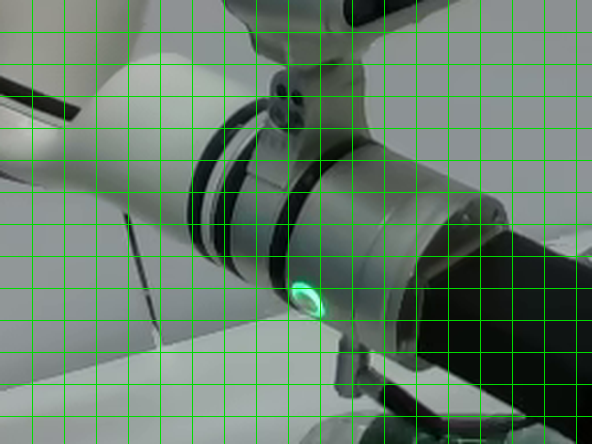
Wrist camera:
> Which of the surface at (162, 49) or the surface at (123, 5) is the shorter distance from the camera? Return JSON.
{"estimate": "surface at (123, 5)"}
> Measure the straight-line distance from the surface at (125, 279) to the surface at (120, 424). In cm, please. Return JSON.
{"estimate_cm": 15.7}
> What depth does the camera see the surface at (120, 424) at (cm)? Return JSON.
{"estimate_cm": 72.2}
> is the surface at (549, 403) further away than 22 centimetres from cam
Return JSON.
{"estimate": true}
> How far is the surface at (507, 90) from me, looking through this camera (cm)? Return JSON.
{"estimate_cm": 88.1}
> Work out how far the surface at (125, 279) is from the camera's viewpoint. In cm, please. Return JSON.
{"estimate_cm": 86.3}
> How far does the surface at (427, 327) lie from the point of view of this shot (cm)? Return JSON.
{"estimate_cm": 38.3}
